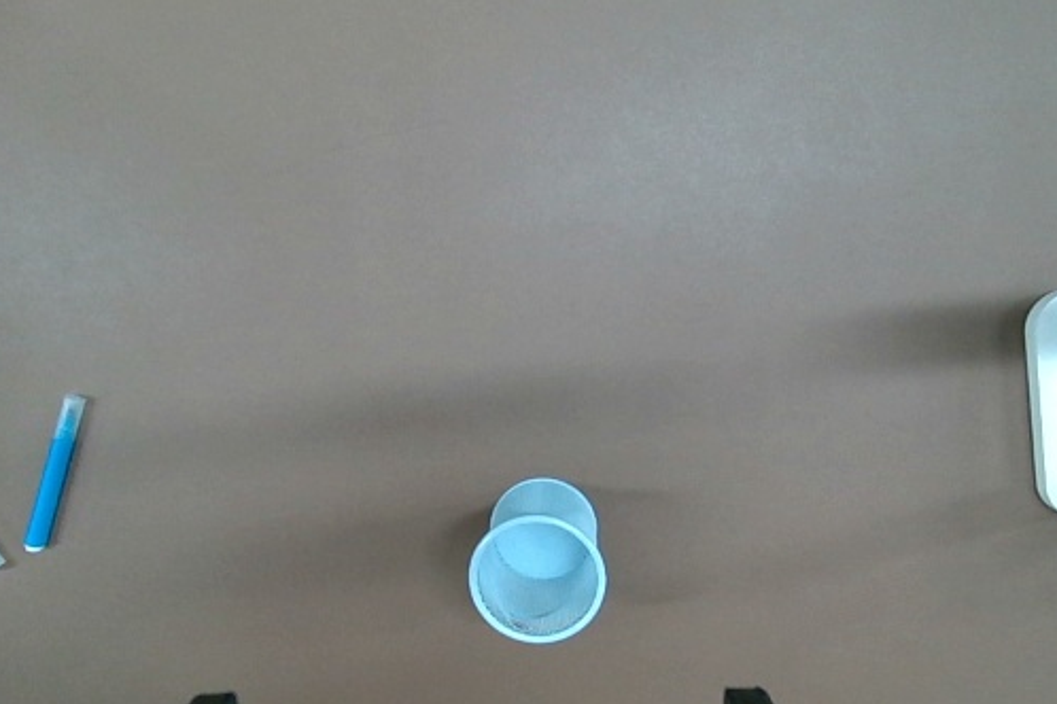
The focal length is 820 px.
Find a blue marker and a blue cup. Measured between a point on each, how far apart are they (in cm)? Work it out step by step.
Blue marker: pixel (73, 408), depth ≈ 63.5 cm
Blue cup: pixel (540, 577), depth ≈ 62.9 cm
Gap in the image plane ≈ 38.6 cm
Depth gap = 63.5 - 62.9 = 0.6 cm
Total distance = √(gap in the image plane² + depth gap²) = √(38.6² + 0.6²) = 38.6 cm
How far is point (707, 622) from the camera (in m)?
0.64
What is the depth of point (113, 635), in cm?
67.2
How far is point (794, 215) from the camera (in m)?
0.58
